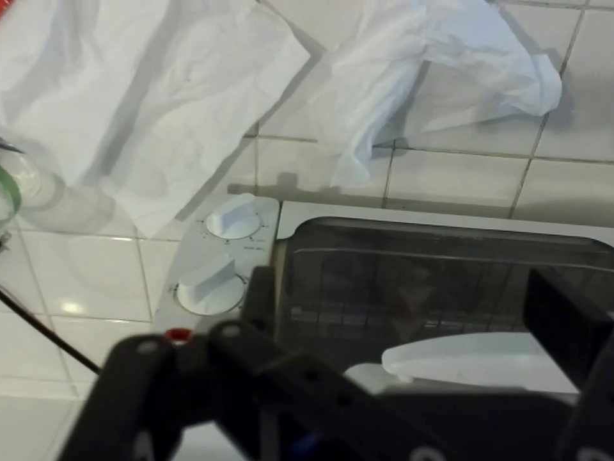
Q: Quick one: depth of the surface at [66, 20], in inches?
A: 13.1in
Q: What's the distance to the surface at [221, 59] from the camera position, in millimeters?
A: 344mm
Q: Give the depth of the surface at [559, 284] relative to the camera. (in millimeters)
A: 140mm
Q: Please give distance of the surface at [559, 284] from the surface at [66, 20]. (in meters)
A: 0.352m
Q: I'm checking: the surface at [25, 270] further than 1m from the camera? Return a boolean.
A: False
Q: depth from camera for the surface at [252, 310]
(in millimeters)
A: 127mm
